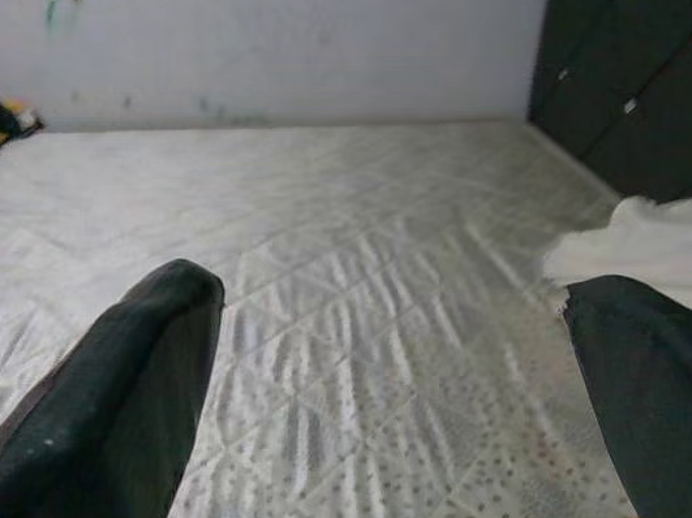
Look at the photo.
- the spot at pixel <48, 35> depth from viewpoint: 122 cm
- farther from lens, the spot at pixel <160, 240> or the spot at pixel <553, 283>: The spot at pixel <160, 240>
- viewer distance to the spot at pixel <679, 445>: 7 cm
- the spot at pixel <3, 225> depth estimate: 92 cm
